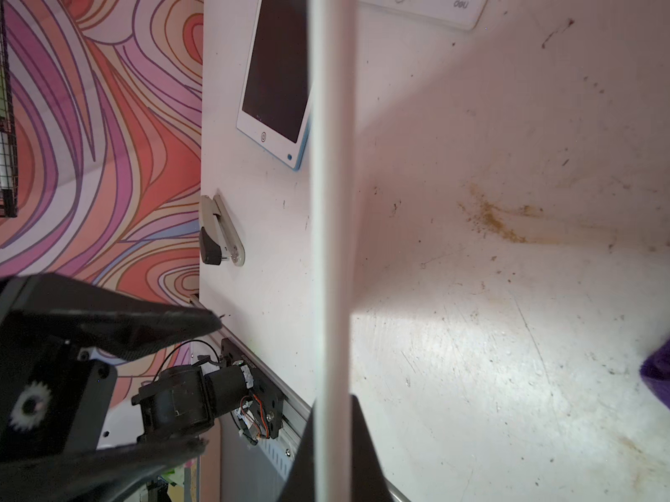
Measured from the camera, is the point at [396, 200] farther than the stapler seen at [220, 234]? No.
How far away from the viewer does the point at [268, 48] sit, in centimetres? 41
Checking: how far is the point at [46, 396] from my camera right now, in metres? 0.14
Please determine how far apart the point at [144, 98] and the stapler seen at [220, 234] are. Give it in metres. 0.32
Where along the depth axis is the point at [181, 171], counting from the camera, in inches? 25
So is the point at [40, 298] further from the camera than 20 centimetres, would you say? No.
